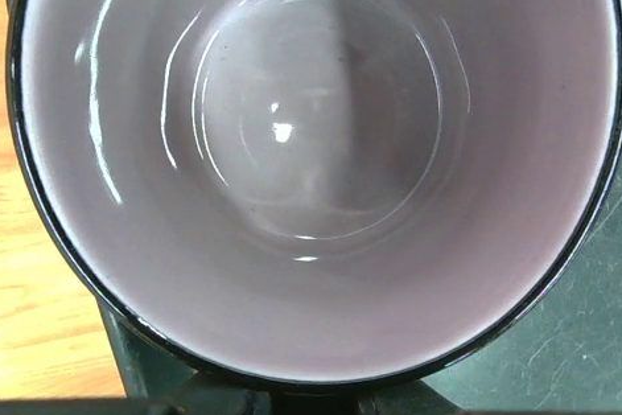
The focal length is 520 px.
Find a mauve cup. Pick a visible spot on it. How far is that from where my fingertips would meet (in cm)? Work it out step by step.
Where the fingertips would meet: pixel (314, 321), depth ≈ 14.9 cm
Mauve cup: pixel (318, 156), depth ≈ 13.5 cm
Ahead = object depth - fingertip depth = 13.5 - 14.9 = -1.4 cm
Right of the fingertips ≈ 0.1 cm
Down from the fingertips ≈ -4.5 cm
Straight-line distance = sqrt(ahead^2 + right^2 + down^2) = sqrt((-1.4)^2 + 0.1^2 + (-4.5)^2) = 4.7 cm
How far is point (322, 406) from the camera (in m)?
0.096
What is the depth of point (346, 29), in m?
0.127
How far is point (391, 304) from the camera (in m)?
0.103
